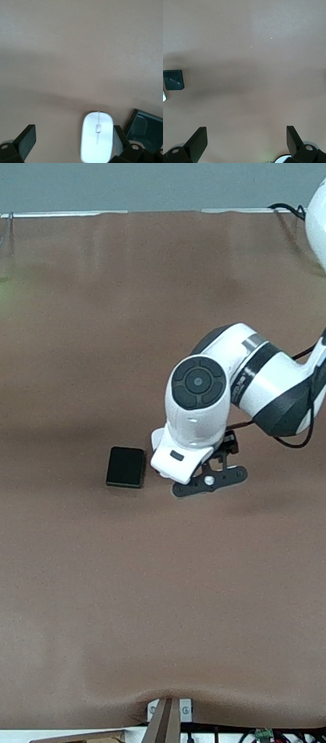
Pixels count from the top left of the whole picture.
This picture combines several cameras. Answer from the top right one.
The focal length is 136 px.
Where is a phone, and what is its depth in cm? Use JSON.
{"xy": [172, 80], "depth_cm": 54.6}
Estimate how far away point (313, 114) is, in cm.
60.5
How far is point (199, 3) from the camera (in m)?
0.49
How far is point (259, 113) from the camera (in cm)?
60.8
